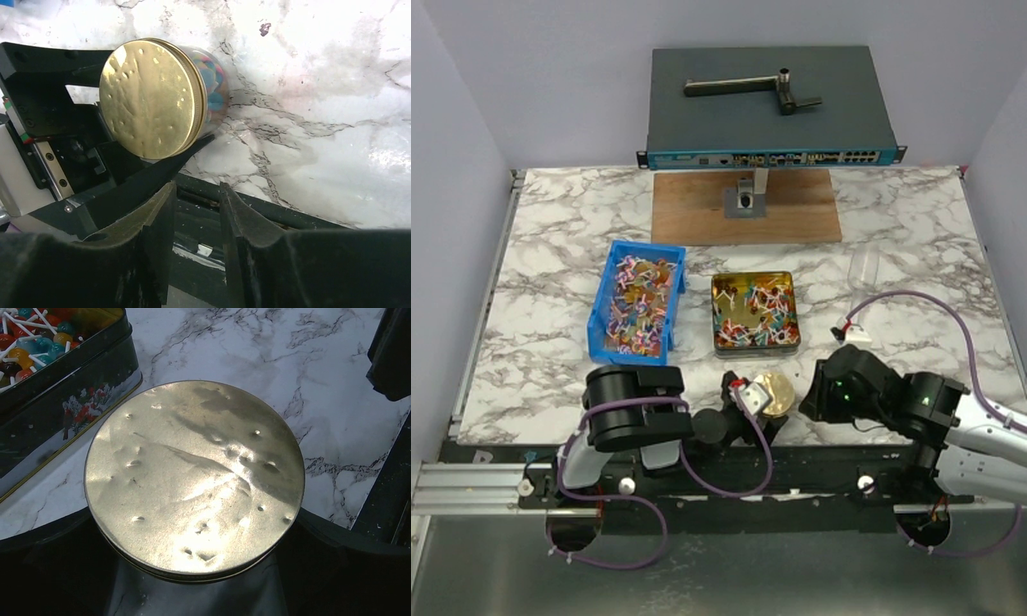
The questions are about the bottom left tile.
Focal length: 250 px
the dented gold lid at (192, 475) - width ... 7.8 cm.
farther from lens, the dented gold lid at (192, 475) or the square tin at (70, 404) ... The square tin.
